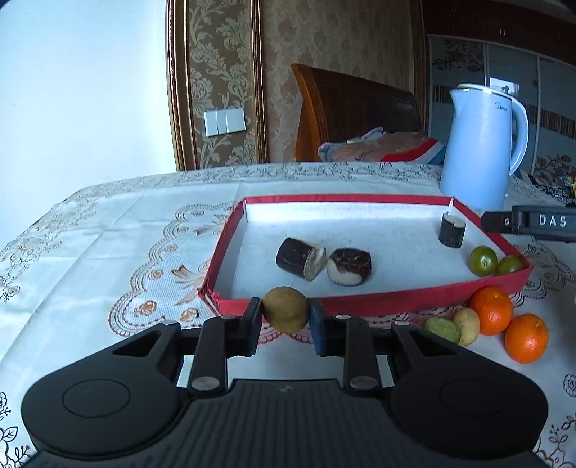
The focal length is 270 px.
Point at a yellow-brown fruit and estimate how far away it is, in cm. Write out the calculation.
Position in the image: (285, 309)
Edges: (285, 286), (285, 333)
Size in pixels = 333 − 286 = 47 px
True size ≈ 2.6 cm
Distance from the camera = focal length × true size / size in pixels = 270 × 2.6 / 47 = 14.9 cm
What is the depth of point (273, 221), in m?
0.359
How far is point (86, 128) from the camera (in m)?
0.632
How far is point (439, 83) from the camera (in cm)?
276.0
